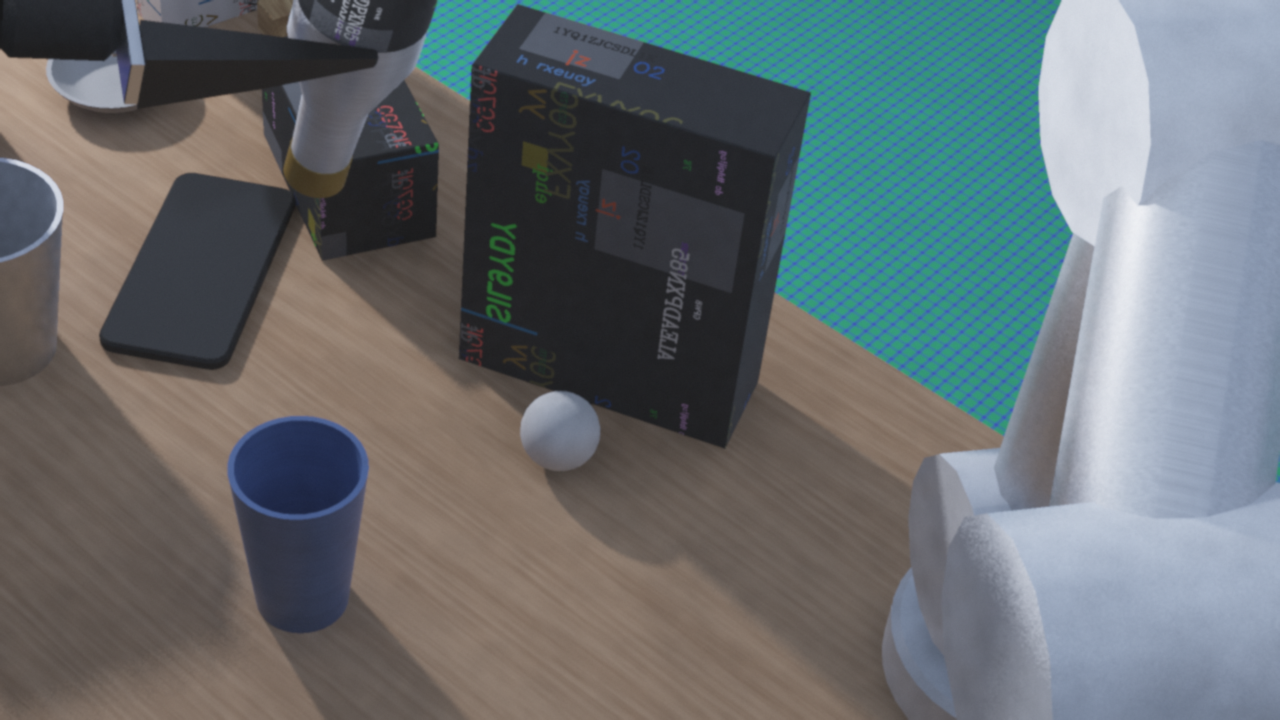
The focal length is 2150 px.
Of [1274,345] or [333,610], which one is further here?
[333,610]

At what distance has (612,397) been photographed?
3.905 ft

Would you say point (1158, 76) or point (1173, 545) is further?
point (1158, 76)

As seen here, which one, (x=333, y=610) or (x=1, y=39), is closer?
(x=1, y=39)

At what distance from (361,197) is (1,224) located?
20.0 centimetres

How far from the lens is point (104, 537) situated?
3.616ft

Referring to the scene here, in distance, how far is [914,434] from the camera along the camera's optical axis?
3.959ft

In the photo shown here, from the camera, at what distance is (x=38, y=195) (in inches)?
45.37

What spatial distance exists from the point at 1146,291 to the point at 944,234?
1519mm

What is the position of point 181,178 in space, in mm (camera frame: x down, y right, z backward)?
(-109, -275, -1292)

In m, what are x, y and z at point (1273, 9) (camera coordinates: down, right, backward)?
(-0.128, 0.231, -0.786)

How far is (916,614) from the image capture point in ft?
3.508

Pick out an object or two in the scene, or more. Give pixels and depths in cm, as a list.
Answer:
- ball [560, 431]: 113.3 cm
- cup [302, 546]: 101.2 cm

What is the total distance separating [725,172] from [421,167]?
252 millimetres

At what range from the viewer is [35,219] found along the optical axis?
45.83 inches

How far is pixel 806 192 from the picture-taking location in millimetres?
2297

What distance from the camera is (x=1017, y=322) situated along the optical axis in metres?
2.181

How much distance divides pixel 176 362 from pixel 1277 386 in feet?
2.125
